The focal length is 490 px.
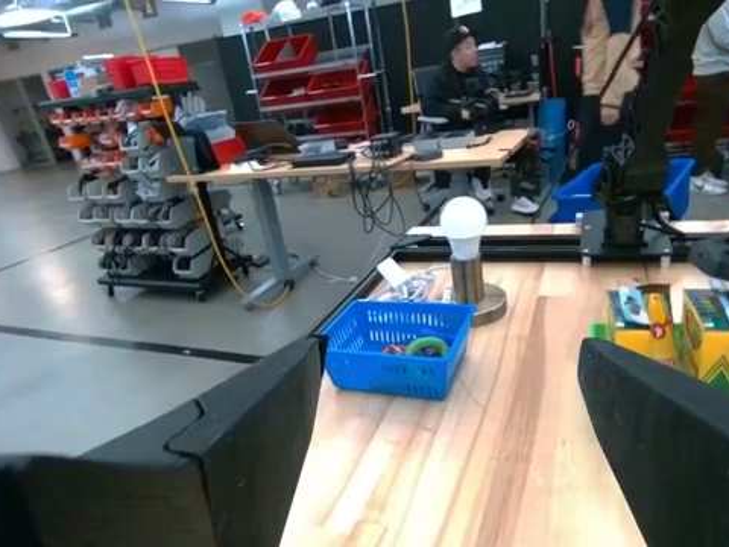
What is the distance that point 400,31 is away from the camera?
13.988ft

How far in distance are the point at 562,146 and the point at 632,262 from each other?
10.214 feet

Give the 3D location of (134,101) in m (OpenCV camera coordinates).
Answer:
(-1.201, -0.906, 2.695)

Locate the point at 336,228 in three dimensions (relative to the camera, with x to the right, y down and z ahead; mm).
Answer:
(-210, -350, 3894)

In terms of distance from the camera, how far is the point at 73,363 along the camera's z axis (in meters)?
2.570

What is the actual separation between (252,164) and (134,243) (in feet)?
3.471

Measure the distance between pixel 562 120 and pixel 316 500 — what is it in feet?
11.868

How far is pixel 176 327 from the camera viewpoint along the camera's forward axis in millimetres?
2760

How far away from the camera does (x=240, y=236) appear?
12.125ft

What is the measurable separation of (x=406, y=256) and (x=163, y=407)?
5.280 feet

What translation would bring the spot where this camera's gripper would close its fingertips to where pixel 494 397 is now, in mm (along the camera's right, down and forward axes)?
(108, 102, 366)

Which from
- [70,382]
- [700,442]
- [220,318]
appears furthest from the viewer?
[220,318]

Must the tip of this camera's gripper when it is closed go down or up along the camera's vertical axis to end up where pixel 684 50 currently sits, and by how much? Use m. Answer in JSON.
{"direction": "up", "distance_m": 0.272}

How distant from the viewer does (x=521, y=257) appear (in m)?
0.767

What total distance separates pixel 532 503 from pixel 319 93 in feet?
15.563

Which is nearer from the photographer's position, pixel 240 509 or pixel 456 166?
pixel 240 509

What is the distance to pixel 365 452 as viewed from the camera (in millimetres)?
441

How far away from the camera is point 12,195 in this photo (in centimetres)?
612.4

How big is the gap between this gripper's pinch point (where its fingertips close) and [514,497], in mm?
308

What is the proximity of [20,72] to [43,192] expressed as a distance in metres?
1.343

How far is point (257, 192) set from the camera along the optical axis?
291.6cm

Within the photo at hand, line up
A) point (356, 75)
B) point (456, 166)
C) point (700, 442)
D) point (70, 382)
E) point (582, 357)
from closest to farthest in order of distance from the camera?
1. point (700, 442)
2. point (582, 357)
3. point (456, 166)
4. point (70, 382)
5. point (356, 75)

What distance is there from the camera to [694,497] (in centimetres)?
6.7

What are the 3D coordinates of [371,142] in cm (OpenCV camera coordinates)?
(3.6, -60.1, 226.2)

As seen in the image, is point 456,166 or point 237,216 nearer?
point 456,166

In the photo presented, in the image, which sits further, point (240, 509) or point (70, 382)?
point (70, 382)

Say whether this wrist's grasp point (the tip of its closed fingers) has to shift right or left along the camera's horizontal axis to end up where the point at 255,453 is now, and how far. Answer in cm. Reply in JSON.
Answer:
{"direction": "left", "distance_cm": 3.6}
